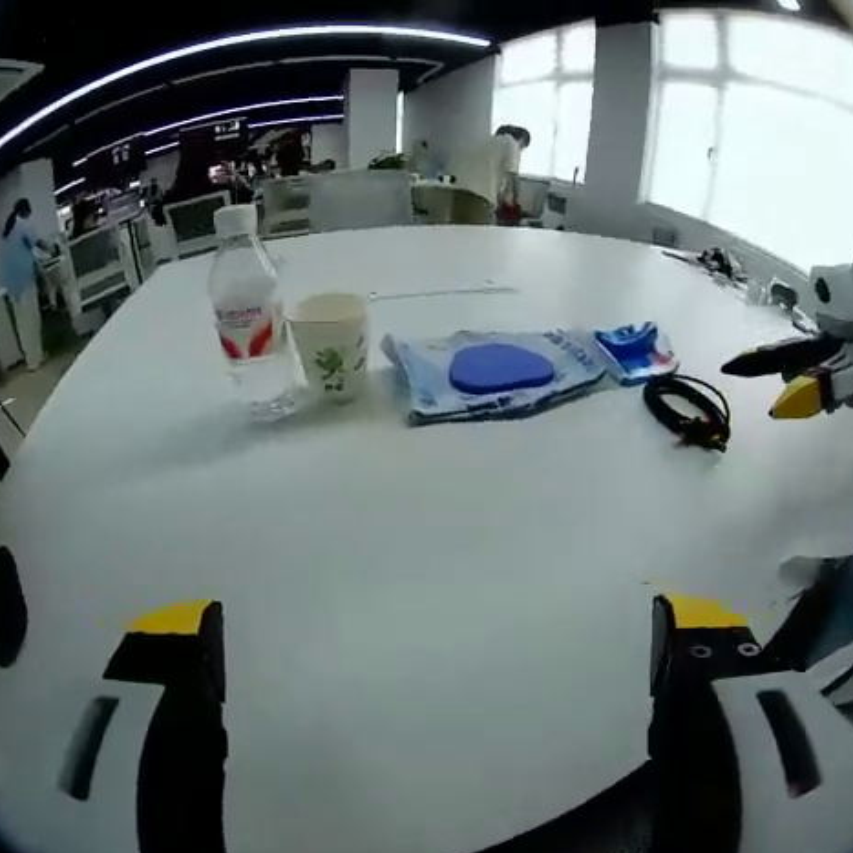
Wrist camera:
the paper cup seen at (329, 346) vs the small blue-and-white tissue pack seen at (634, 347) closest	the paper cup
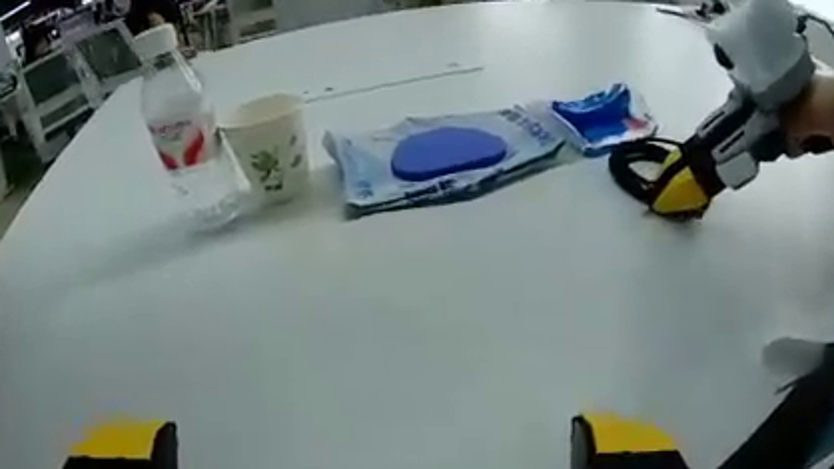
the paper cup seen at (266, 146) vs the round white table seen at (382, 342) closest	the round white table
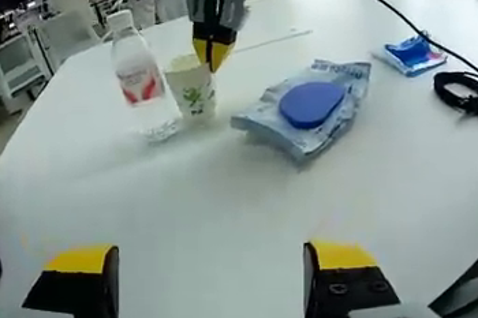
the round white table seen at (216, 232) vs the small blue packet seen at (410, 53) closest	the round white table
